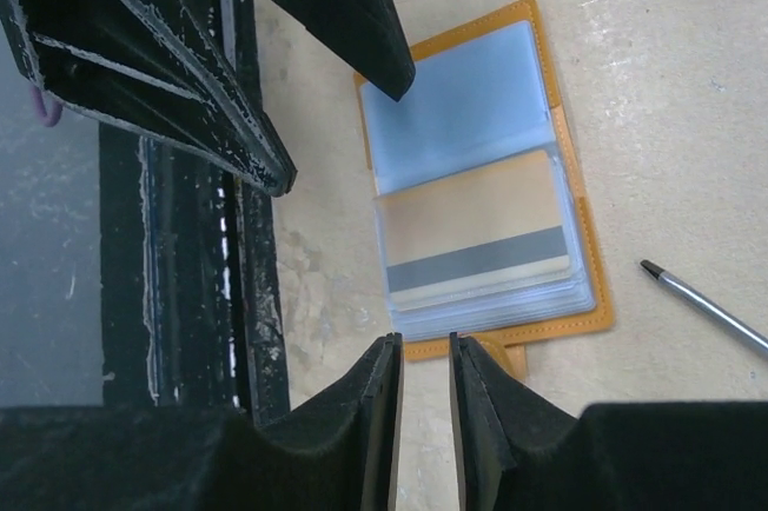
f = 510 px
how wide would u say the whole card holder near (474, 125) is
9.7 centimeters wide.
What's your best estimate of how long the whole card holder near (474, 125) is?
That's around 15.7 centimeters.
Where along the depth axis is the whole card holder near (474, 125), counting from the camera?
The depth is 24.3 centimeters.
